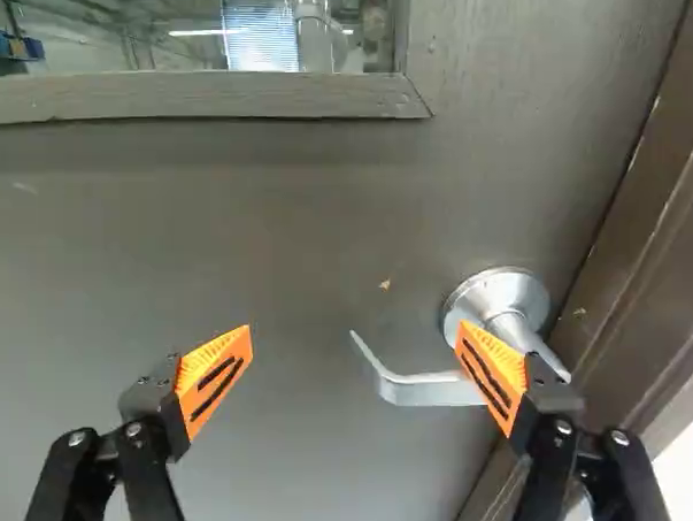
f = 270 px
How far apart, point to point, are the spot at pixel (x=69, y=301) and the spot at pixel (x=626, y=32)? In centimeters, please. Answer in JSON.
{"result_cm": 38.9}
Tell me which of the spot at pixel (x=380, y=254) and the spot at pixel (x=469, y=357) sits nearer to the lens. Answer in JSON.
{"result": "spot at pixel (x=469, y=357)"}
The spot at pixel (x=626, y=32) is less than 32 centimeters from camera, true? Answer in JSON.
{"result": true}
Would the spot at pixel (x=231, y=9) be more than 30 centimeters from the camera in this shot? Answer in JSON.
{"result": false}
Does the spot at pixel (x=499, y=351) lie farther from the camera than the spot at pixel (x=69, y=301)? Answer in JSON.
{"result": false}
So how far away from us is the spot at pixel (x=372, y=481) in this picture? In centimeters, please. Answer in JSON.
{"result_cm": 34.2}
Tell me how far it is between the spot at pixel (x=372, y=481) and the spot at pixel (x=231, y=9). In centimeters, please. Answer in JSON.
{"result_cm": 46.7}
